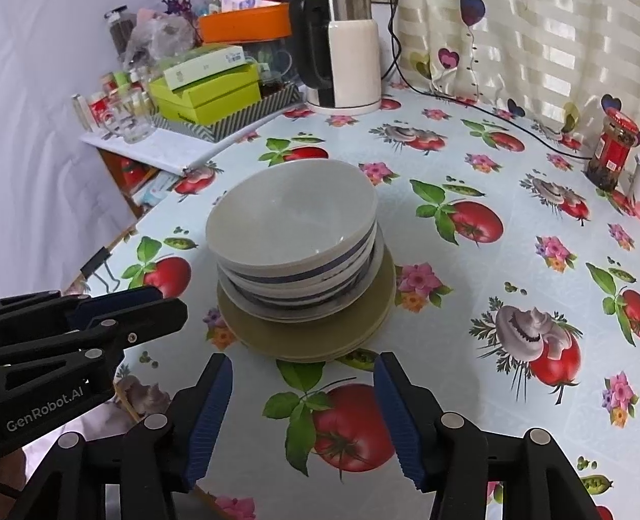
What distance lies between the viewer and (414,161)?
1.335ft

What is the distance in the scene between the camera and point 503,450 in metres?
0.065

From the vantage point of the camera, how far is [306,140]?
46.7 cm

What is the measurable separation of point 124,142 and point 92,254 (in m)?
0.619

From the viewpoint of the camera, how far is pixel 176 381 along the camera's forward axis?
9.25 inches

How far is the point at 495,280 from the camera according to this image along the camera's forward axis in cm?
27.1

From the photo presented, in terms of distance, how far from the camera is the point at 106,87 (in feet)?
2.380

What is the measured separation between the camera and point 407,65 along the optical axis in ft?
1.837

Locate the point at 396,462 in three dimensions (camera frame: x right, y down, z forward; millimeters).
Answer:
(56, 140, 182)

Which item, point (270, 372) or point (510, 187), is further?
point (510, 187)

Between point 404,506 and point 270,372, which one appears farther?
point 270,372

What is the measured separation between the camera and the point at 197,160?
1.583ft

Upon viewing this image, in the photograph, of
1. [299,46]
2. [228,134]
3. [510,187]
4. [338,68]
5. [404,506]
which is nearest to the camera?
[404,506]

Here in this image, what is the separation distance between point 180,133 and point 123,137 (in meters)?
0.184

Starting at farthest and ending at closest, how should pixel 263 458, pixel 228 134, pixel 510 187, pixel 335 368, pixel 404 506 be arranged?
pixel 228 134, pixel 510 187, pixel 335 368, pixel 263 458, pixel 404 506

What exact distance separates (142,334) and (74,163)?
1.078 meters

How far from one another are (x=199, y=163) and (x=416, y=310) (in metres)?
0.420

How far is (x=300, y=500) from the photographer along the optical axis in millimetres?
169

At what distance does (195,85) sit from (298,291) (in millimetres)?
493

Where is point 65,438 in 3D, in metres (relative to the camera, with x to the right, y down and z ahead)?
(-0.070, 0.049, 0.054)

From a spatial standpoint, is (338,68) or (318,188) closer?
(318,188)

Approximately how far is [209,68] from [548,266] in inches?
23.25

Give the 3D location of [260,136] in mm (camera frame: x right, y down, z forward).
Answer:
(-98, -210, 494)
